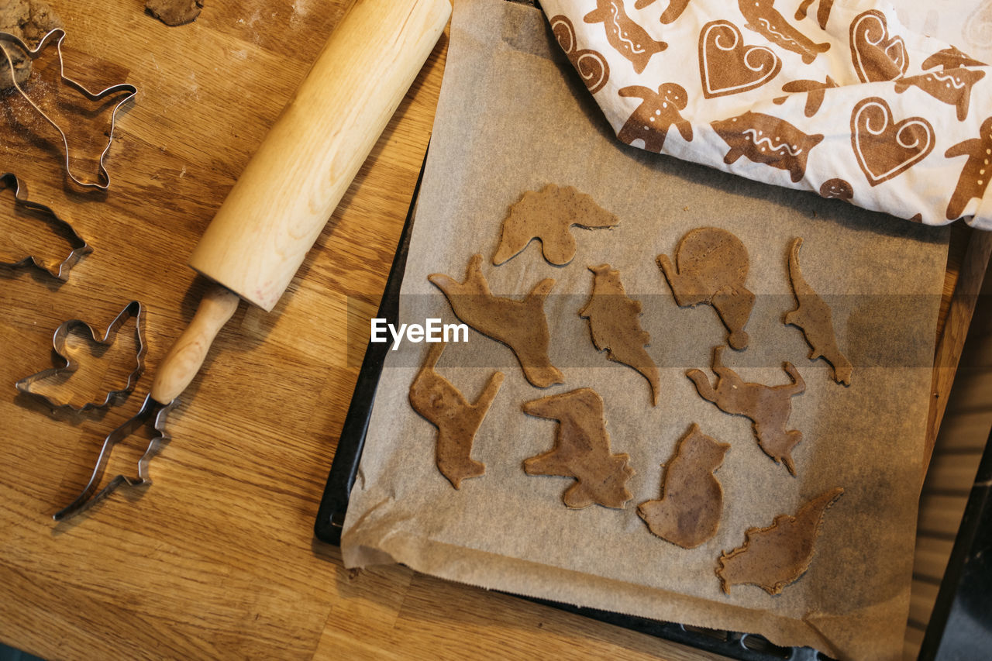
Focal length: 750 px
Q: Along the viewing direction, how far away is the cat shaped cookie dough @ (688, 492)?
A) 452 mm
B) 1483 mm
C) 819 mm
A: A
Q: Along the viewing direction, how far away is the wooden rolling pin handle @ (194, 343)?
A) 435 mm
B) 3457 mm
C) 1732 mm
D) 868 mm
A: A
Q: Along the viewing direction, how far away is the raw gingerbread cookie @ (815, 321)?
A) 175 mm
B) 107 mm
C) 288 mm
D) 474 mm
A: D
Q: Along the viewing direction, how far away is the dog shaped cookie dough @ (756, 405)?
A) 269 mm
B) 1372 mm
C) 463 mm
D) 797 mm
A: C
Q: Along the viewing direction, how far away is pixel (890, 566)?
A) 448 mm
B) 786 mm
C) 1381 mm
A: A
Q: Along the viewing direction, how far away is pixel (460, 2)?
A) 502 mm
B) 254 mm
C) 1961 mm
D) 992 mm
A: A
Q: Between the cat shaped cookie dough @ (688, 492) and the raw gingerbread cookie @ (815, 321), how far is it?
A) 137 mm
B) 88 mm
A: A
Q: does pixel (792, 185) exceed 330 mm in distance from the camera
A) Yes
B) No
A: A
